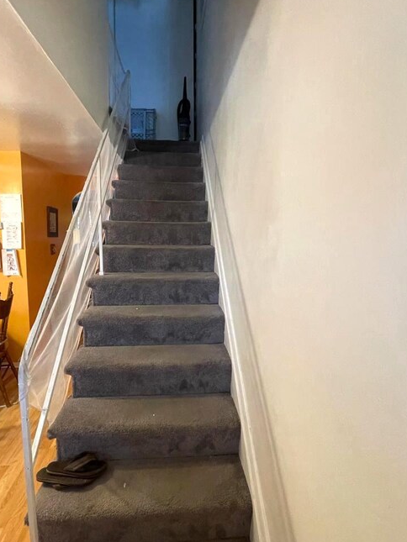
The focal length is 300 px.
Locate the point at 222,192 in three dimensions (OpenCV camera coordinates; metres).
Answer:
(0.13, -0.57, 2.14)

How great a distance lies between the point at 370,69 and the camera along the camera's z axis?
568mm

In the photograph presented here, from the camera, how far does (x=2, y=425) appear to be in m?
2.36

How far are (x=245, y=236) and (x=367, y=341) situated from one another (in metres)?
0.95

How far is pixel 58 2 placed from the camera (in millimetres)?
1500

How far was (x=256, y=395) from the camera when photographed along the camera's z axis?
127 cm

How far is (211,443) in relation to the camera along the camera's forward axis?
144 centimetres

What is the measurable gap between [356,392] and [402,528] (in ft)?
0.69

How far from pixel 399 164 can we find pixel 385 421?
0.44 meters

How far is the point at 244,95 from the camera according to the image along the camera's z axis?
1.54m

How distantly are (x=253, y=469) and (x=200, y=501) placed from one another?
0.26 metres

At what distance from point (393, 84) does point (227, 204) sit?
57.5 inches

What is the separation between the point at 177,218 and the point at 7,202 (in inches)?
74.1

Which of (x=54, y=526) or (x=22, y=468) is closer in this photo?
(x=54, y=526)

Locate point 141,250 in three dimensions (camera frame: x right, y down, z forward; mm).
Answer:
(-483, -157, 2261)

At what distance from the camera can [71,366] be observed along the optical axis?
155 cm

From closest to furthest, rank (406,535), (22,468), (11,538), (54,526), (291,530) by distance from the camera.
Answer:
(406,535)
(291,530)
(54,526)
(11,538)
(22,468)

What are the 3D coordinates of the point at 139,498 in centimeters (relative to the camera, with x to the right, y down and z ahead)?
(-27, 95, 124)

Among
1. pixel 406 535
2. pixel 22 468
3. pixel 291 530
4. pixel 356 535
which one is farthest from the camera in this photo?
pixel 22 468

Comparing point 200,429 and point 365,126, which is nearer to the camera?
point 365,126

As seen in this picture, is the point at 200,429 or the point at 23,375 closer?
the point at 23,375

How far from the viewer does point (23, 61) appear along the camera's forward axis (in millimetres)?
1411

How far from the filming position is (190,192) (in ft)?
9.38
